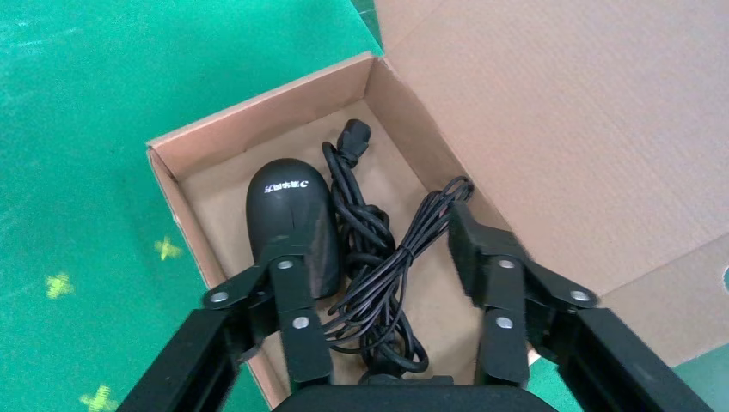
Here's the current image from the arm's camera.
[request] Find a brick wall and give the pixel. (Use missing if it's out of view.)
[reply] missing
